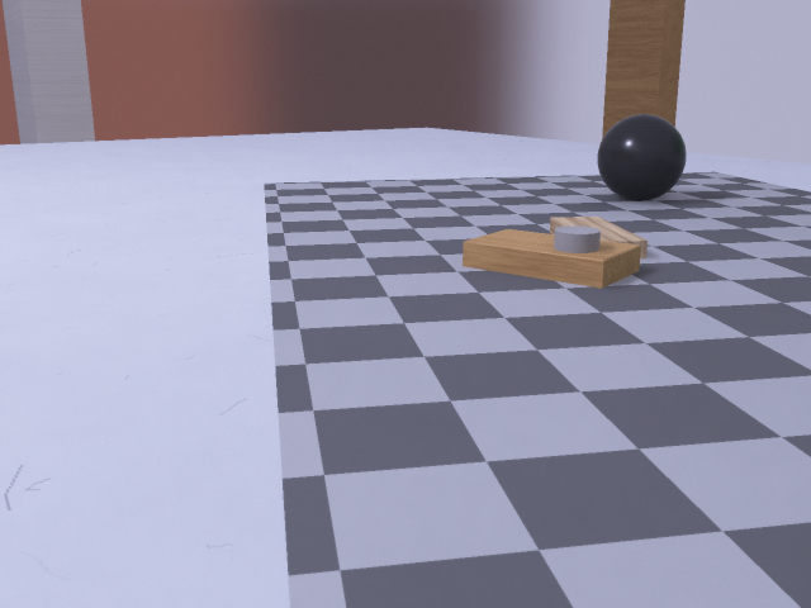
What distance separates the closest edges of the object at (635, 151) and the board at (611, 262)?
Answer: 170 mm
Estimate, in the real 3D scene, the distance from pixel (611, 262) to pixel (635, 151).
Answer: 216 mm
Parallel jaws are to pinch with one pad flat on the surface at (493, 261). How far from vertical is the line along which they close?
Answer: 90°
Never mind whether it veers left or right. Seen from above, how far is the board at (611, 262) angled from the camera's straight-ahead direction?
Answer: 53°
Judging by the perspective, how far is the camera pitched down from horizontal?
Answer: 15°
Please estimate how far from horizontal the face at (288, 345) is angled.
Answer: 0°
